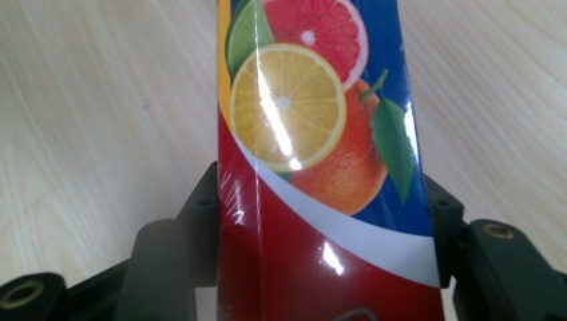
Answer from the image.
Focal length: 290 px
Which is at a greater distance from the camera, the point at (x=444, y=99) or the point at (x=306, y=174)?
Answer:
the point at (x=444, y=99)
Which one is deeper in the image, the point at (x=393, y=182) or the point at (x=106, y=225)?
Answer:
the point at (x=106, y=225)
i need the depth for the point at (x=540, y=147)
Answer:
0.149 meters
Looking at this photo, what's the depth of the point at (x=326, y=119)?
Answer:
0.074 meters
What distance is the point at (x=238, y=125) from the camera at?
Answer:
0.075 meters
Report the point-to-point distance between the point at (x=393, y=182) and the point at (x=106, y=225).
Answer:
0.157 meters
